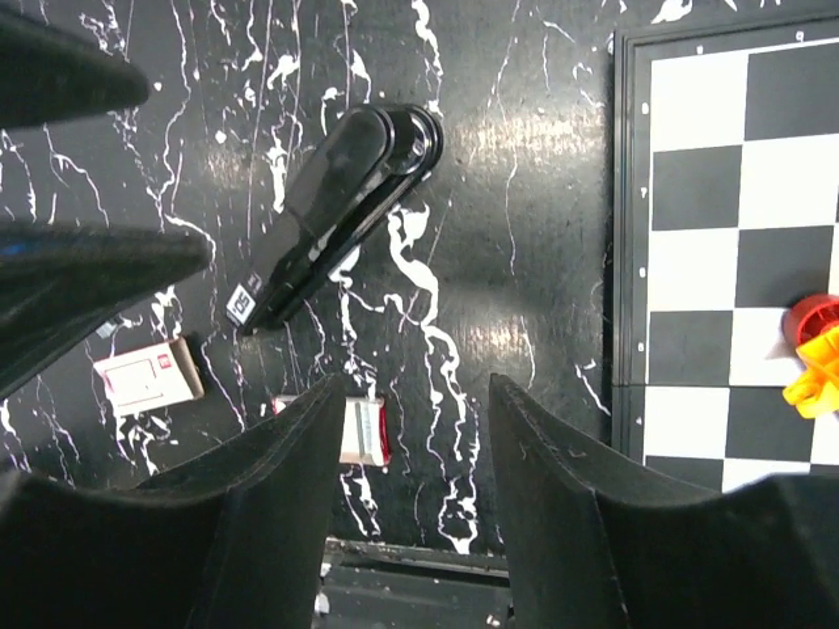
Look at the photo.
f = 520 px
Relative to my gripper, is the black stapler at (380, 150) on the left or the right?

Left

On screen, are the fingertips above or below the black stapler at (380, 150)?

Below

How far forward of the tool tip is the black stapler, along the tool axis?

10.8 centimetres

